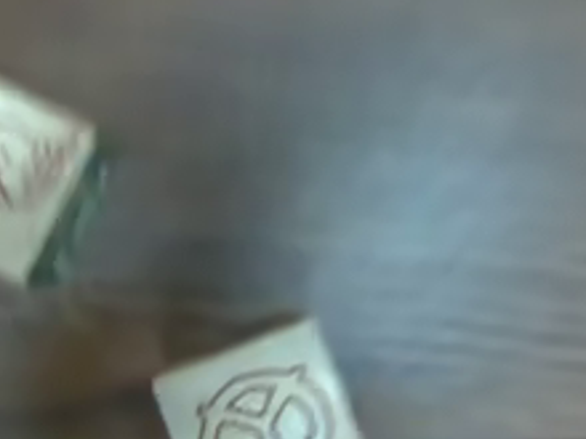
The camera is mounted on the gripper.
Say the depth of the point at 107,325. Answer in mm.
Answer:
176 mm.
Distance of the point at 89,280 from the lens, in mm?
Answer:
176 mm.
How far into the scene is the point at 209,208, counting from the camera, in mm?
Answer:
179 mm.
